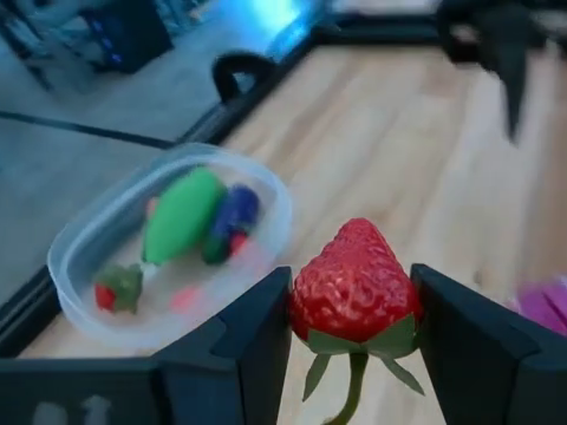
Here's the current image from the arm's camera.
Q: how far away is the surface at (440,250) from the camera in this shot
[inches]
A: 10.7 inches or so.
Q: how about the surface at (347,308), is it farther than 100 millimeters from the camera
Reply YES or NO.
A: NO
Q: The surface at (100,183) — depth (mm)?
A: Somewhere near 2147 millimeters.
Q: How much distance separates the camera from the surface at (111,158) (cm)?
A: 231.2 centimeters.
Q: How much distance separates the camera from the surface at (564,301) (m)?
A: It's about 0.175 meters away.
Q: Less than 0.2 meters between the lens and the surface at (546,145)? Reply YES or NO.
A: NO
